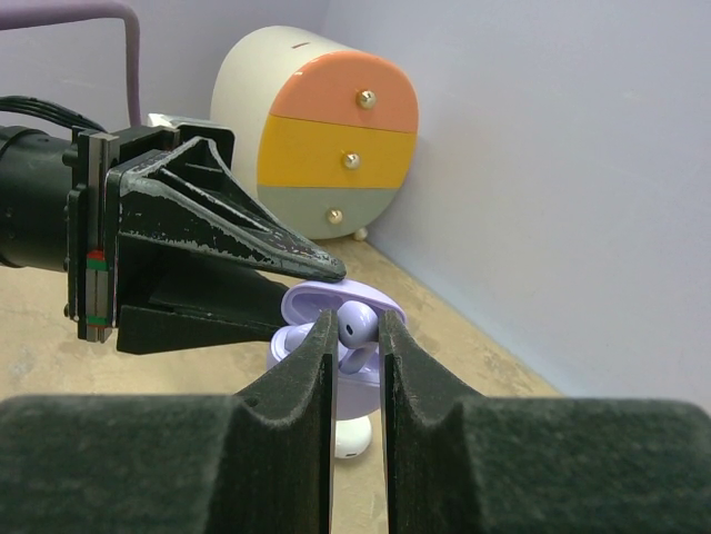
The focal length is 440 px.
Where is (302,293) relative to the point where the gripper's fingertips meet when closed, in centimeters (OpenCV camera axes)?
(-2.1, -0.8, 1.1)

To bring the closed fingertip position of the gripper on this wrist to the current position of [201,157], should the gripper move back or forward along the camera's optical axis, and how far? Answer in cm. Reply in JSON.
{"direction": "forward", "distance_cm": 6.8}

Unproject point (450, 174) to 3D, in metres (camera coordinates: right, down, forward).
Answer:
(0.118, -0.132, 0.586)

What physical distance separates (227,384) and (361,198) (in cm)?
31.4

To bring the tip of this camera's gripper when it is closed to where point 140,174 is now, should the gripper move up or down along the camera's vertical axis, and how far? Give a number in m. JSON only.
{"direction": "up", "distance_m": 0.049}

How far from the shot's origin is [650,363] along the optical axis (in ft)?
1.486

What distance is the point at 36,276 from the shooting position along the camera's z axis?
41.7 cm

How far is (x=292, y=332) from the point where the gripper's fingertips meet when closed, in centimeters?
2.5

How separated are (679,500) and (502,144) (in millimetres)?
544

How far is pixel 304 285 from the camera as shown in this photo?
159 millimetres

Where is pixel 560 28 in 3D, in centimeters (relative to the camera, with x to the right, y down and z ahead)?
(21.0, -25.9, 45.8)

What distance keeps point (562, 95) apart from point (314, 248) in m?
0.418

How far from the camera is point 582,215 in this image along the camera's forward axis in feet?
1.561

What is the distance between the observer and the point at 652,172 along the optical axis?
423 mm

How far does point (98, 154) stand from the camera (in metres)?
0.143

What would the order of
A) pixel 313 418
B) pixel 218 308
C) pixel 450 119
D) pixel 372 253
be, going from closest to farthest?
pixel 313 418 < pixel 218 308 < pixel 450 119 < pixel 372 253

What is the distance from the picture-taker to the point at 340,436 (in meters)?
0.342

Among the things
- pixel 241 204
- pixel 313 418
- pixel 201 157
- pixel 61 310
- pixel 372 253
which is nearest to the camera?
pixel 313 418

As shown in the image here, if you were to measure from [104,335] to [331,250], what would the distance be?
1.500 feet

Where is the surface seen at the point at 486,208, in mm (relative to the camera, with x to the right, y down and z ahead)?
(157, -82, 557)

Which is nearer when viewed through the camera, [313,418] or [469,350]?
[313,418]

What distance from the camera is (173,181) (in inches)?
6.42

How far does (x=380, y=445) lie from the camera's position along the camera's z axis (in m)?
0.369

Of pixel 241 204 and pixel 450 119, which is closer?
pixel 241 204

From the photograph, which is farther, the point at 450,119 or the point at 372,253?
the point at 372,253

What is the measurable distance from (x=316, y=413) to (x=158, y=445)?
4.1cm

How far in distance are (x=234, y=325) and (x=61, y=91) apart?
0.538 meters
